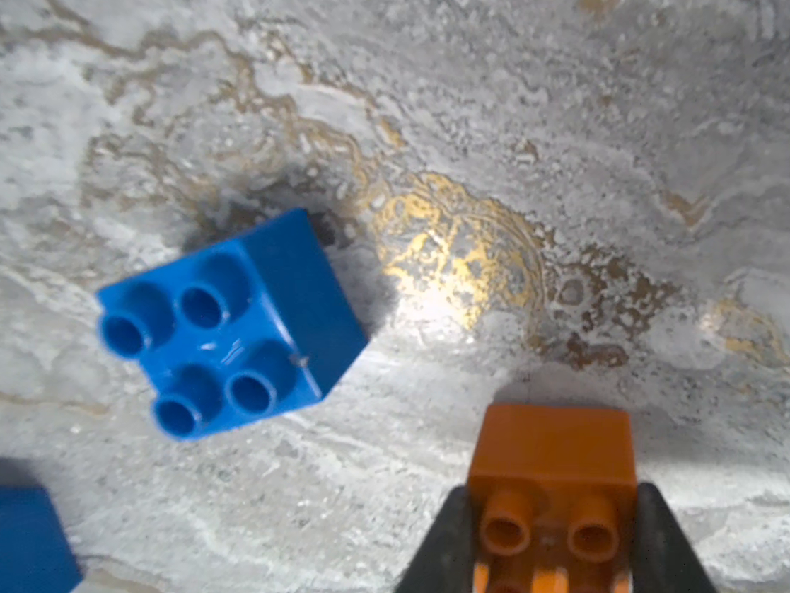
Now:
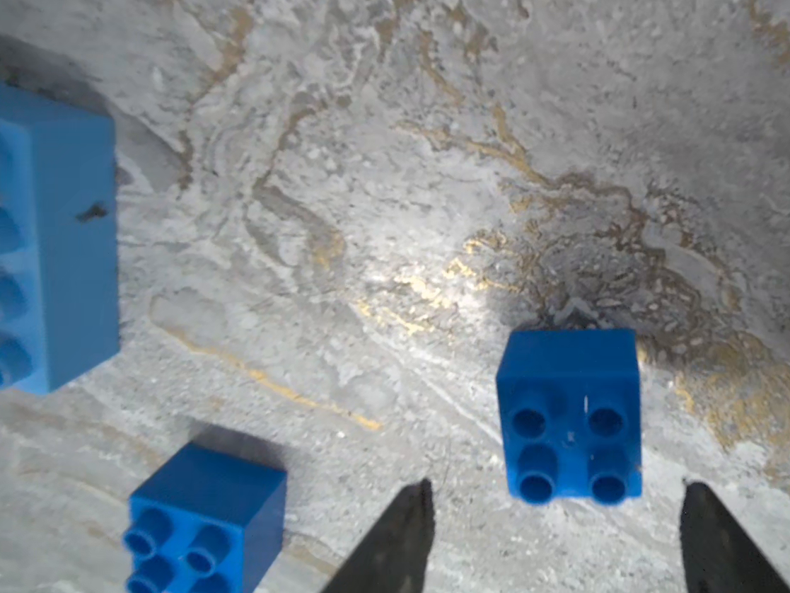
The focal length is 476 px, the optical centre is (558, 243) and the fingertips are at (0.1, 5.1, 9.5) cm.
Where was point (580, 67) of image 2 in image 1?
out of view
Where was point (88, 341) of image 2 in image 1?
out of view
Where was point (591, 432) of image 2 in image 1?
[193, 326]
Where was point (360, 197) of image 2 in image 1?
out of view
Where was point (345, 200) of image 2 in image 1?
out of view
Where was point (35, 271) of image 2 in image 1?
out of view
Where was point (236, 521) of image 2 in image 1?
out of view
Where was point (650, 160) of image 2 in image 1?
out of view
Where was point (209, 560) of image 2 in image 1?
out of view
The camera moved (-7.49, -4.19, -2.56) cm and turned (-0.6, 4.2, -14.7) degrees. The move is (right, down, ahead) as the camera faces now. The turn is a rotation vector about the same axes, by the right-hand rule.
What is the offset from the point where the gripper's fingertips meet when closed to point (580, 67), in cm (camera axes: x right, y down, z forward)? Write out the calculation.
Match in image 1: out of view, so can't triangulate
Depth: about 10.3 cm
Right of the camera: about 0.5 cm
Down from the camera: about -3.5 cm
From the fingertips = (right, down, depth) - fingertips = (0.5, -3.5, 10.3) - (0.1, 5.1, 9.5) = (0.4, -8.6, 0.8) cm
Between the fingers? no
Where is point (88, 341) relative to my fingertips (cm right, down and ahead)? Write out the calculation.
Match in image 1: out of view, so can't triangulate
Depth: about 12.3 cm
Right of the camera = (x - centre x) * depth / focal length = (88 - 558) * 12.3 / 476 = -12.1 cm
Down from the camera = (y - centre y) * depth / focal length = (341 - 243) * 12.3 / 476 = 2.5 cm
From the fingertips = (right, down, depth) - fingertips = (-12.1, 2.5, 12.3) - (0.1, 5.1, 9.5) = (-12.2, -2.6, 2.8) cm
Between the fingers? no
